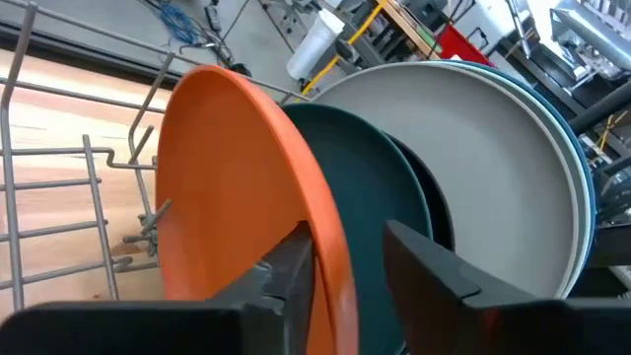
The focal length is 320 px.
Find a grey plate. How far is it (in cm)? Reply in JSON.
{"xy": [478, 137], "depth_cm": 23.9}
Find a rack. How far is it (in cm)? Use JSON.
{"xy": [116, 265], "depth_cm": 23.1}
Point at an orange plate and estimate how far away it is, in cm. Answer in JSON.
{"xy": [240, 177], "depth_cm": 17.4}
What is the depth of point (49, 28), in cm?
31.3
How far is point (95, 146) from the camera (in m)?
0.278
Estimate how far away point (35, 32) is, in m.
0.302
